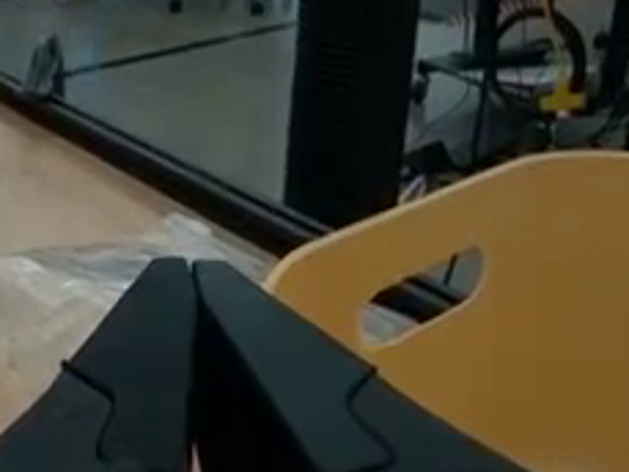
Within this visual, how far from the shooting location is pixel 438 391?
288 millimetres

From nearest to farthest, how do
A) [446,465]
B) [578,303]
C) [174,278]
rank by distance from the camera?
[446,465] < [174,278] < [578,303]

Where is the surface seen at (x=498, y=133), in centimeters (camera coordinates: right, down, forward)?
(49.9, -29.6, 266.5)

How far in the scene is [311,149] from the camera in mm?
1097

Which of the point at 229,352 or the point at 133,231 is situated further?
the point at 133,231

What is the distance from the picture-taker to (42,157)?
57.2cm

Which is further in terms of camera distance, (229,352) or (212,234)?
(212,234)

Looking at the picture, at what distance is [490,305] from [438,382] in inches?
1.10

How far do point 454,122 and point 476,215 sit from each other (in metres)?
2.536

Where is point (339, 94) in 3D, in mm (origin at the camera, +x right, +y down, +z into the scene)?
(26, -163, 1044)

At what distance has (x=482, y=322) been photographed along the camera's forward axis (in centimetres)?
29.0

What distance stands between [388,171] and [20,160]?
62.5cm

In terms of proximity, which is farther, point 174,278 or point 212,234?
point 212,234

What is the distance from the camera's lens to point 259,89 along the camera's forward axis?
3156 mm

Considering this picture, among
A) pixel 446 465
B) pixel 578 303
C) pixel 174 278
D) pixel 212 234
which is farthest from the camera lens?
pixel 212 234

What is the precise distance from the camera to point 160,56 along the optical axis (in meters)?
3.409

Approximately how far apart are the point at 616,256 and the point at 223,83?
9.729 feet

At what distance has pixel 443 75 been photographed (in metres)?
3.086

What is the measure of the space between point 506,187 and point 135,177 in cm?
31.5

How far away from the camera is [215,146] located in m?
2.675

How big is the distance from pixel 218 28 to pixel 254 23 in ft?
0.635

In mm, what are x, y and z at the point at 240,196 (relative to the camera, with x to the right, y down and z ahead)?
(-43, -23, 511)

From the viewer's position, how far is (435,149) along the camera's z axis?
2468 mm
